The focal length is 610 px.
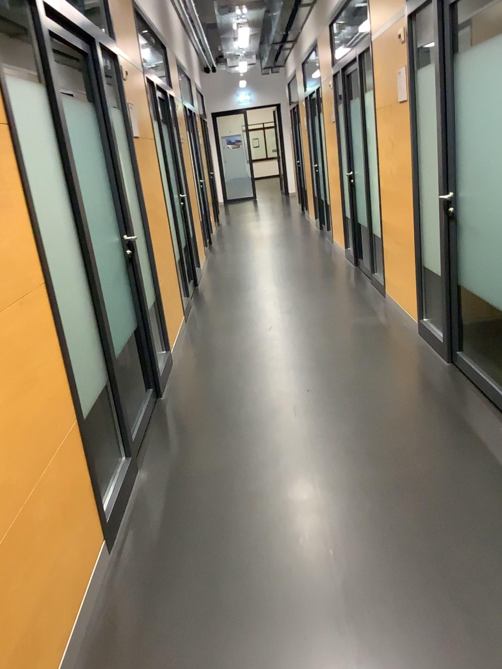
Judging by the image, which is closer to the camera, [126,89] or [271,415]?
[271,415]

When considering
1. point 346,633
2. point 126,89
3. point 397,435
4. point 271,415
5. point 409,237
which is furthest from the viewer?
point 409,237

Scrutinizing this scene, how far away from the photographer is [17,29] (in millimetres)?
3957

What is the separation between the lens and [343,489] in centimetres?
255

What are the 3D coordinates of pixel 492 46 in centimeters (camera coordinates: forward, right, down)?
(260, 103, -123)

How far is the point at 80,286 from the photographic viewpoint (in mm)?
2510

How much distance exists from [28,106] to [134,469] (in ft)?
5.44

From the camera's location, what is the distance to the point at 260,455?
2925 mm

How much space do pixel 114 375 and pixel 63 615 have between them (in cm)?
195

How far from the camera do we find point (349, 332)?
453 centimetres

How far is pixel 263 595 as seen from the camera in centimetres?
201

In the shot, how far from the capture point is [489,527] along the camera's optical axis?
2194 millimetres

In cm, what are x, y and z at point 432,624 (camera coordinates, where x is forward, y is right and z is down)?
(180, 54, 86)

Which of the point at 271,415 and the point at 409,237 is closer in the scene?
the point at 271,415

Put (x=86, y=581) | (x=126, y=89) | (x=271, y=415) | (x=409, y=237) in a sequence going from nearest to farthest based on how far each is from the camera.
(x=86, y=581)
(x=271, y=415)
(x=126, y=89)
(x=409, y=237)

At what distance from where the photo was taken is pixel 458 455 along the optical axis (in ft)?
8.86

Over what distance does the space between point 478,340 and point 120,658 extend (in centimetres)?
302

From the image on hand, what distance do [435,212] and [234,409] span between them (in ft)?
5.39

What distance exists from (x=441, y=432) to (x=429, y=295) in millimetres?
1302

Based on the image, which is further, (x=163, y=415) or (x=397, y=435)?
(x=163, y=415)

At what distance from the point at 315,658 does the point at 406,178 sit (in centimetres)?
332

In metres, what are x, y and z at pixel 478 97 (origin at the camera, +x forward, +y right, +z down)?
(2.86, 1.07, -1.11)

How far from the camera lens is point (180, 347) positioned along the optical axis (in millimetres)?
4734
